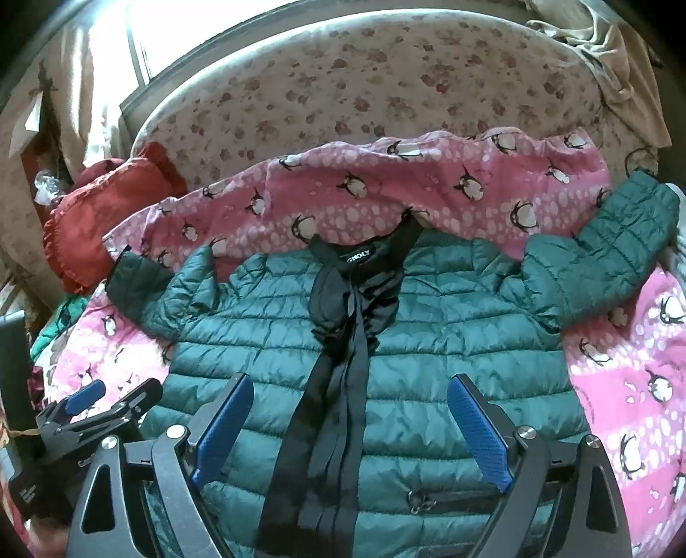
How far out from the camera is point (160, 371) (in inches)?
12.03

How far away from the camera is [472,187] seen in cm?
35.4

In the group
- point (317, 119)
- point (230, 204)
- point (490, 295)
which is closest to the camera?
point (490, 295)

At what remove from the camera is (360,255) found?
39.4cm

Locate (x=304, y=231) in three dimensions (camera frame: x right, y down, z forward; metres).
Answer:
(-0.072, -0.126, 0.445)

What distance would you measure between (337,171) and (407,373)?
1.080 feet

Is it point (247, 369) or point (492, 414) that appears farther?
point (247, 369)

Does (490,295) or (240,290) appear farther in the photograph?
(240,290)

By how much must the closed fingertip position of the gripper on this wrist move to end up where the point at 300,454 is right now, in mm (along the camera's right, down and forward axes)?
(-35, 76, 44)

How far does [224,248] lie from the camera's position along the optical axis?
47.4cm

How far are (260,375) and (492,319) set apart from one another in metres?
0.24

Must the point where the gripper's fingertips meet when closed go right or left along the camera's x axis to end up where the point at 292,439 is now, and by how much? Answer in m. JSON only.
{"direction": "left", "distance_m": 0.042}

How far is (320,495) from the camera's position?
15.5cm

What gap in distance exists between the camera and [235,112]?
41.4 centimetres

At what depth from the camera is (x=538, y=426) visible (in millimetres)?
152

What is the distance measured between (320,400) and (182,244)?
19.87 inches

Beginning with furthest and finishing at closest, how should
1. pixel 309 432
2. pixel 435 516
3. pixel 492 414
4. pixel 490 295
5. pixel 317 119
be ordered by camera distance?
pixel 317 119 → pixel 490 295 → pixel 309 432 → pixel 435 516 → pixel 492 414

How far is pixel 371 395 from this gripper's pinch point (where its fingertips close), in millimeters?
92

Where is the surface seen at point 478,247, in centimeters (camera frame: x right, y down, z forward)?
(19.3, -8.2, 34.4)

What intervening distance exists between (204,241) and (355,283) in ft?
1.17

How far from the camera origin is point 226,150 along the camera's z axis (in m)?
0.45

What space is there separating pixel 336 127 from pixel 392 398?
1.427 ft

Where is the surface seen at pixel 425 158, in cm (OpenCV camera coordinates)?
(12.0, -21.7, 33.9)

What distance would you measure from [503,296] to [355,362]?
18.5cm

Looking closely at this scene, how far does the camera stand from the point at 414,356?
23.2 cm

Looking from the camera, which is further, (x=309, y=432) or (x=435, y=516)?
(x=309, y=432)

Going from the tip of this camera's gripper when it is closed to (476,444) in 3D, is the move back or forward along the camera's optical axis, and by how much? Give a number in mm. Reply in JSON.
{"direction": "back", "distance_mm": 51}
